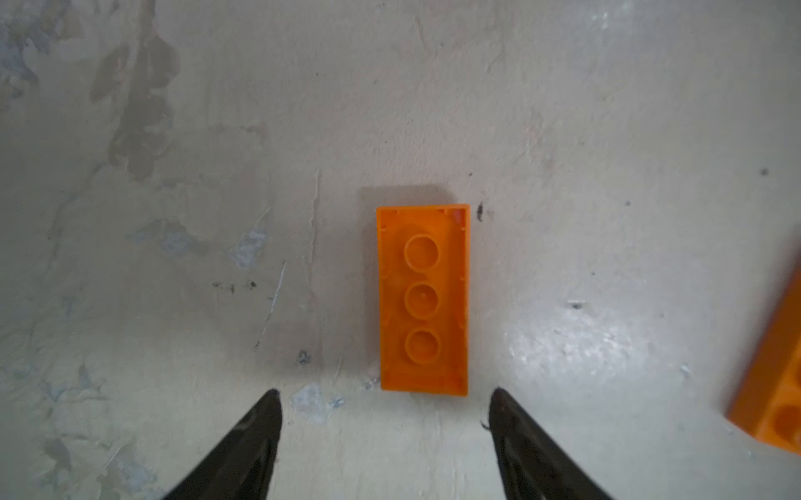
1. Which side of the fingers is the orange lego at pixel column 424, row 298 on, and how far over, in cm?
Best guess: 1.5cm to the right.
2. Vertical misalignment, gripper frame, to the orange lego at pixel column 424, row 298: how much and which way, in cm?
Roughly 2.6cm up.
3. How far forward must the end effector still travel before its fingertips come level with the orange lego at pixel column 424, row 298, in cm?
Something like 1.9cm.
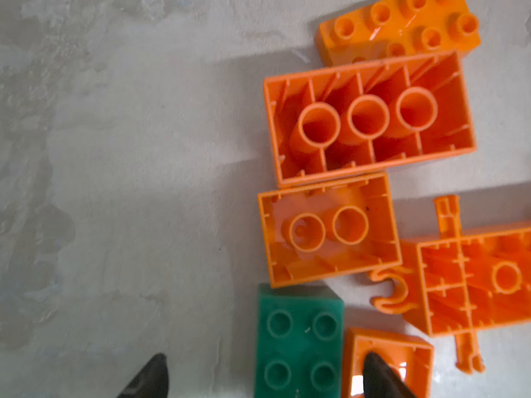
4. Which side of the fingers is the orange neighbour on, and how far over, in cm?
Best guess: 6.2cm to the right.
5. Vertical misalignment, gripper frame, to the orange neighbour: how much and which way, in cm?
Roughly 1.7cm down.
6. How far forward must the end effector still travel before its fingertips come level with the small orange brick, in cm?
Something like 2.8cm.
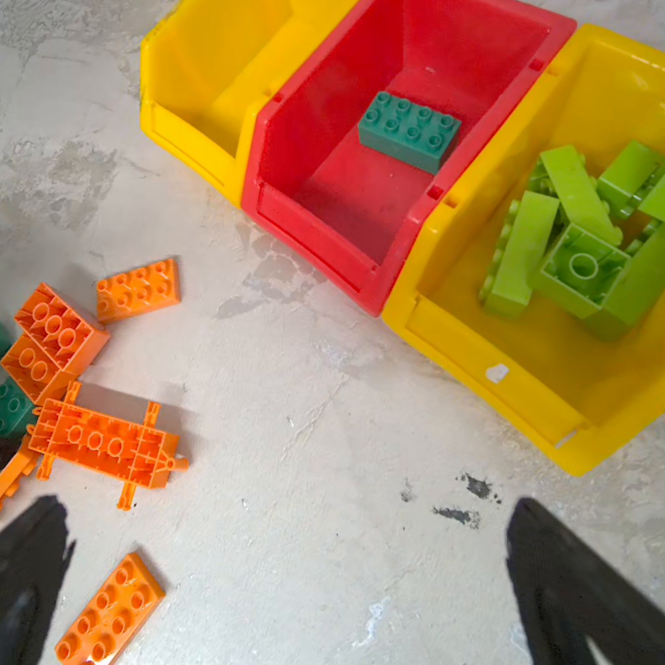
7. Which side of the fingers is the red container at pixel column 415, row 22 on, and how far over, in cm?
Best guess: 9.3cm to the right.
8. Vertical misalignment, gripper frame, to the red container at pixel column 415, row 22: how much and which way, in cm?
Roughly 9.5cm up.
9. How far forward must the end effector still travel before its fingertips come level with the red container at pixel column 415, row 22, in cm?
Something like 28.9cm.
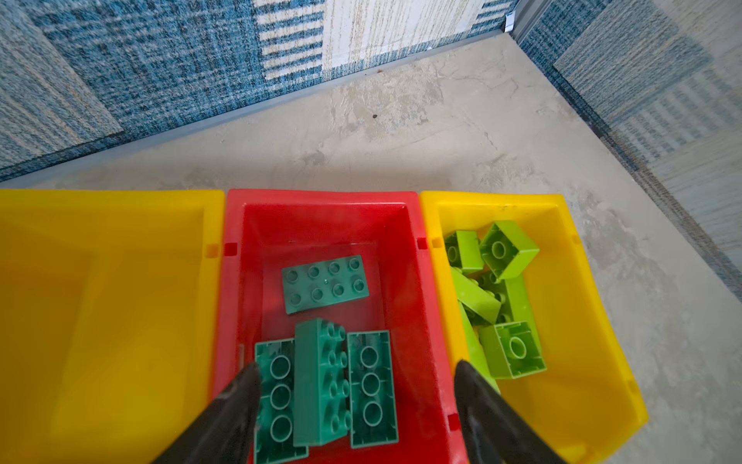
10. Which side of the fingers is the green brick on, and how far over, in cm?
Best guess: 2.0cm to the left.
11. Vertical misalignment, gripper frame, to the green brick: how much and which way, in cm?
Roughly 5.8cm down.
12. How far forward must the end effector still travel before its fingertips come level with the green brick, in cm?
Something like 3.6cm.
